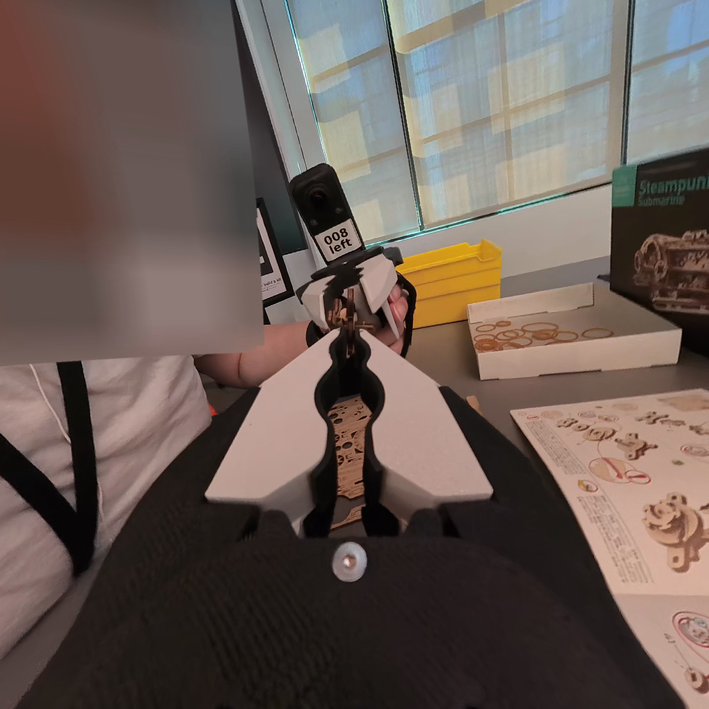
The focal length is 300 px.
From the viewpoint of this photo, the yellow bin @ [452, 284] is 480 mm away.
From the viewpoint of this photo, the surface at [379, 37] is 2255 mm away.
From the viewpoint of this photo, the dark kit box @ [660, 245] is 291 mm away.
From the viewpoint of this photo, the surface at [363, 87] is 2393 mm away.
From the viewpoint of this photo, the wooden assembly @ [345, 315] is 151 mm away.
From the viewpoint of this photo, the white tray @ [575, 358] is 293 mm away.
